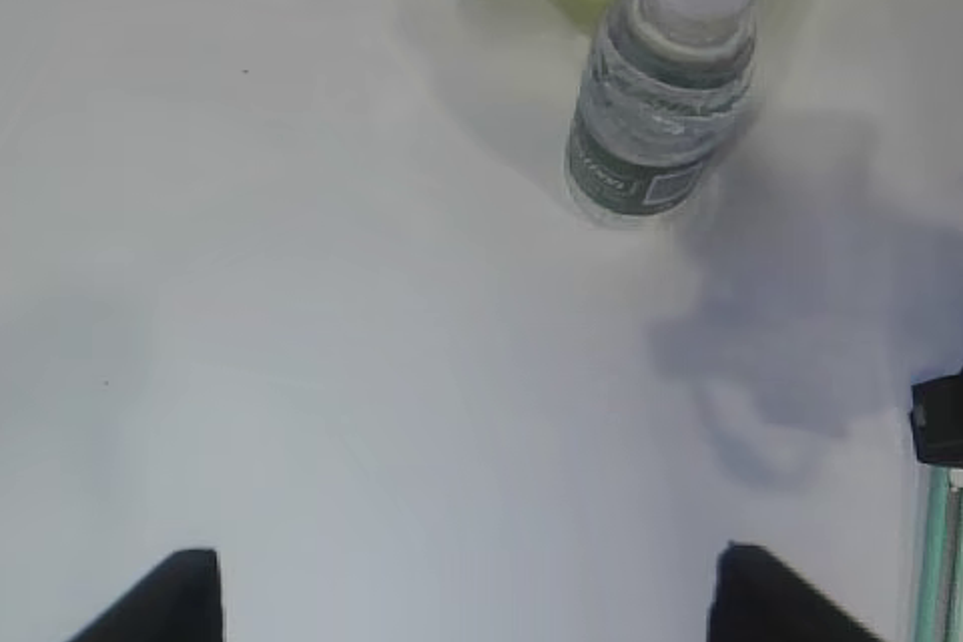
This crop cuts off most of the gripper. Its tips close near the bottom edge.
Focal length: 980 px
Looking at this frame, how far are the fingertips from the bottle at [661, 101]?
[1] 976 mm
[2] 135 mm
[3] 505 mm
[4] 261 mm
[4]
